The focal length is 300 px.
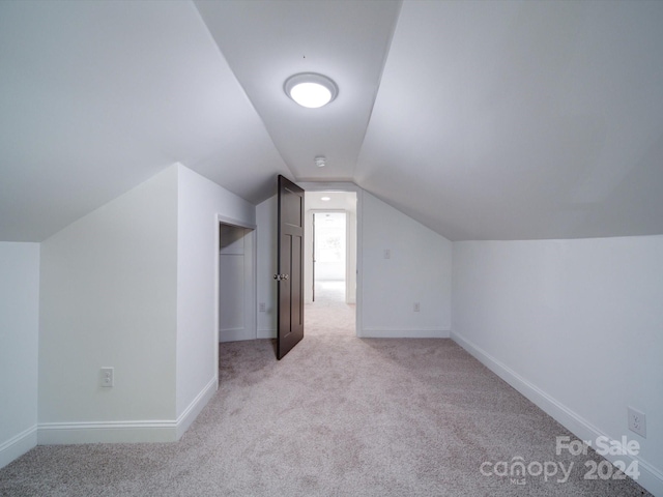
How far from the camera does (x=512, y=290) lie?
2.67 metres

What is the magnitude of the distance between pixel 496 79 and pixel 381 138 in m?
1.10

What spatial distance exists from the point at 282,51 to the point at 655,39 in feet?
4.14

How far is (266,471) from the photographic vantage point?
1.63 m

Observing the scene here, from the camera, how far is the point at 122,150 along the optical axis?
5.10ft

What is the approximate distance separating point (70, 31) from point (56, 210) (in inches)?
44.1

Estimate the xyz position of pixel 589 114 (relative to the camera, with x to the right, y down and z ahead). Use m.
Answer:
(0.93, -0.48, 1.07)

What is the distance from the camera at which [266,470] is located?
5.37 ft

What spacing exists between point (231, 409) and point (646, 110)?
8.99ft

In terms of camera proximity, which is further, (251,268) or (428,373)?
(251,268)

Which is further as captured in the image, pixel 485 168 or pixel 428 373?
pixel 428 373

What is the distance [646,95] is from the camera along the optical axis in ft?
3.03

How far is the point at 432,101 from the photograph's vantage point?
1.49 m

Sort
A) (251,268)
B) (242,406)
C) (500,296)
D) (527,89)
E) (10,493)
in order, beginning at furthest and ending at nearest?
(251,268)
(500,296)
(242,406)
(10,493)
(527,89)

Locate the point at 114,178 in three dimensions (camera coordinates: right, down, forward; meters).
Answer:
(-1.24, -0.40, 1.71)

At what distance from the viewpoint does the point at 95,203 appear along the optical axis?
1.83 metres

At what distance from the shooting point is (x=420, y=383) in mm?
2672

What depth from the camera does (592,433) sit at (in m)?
1.80

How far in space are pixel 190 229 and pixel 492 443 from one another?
2401mm

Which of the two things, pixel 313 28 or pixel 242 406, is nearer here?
pixel 313 28

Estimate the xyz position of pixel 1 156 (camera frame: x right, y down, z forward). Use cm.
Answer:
(-133, -37, 121)

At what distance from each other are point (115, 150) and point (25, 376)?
58.6 inches

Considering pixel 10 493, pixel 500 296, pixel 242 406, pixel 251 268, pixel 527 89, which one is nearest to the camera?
pixel 527 89
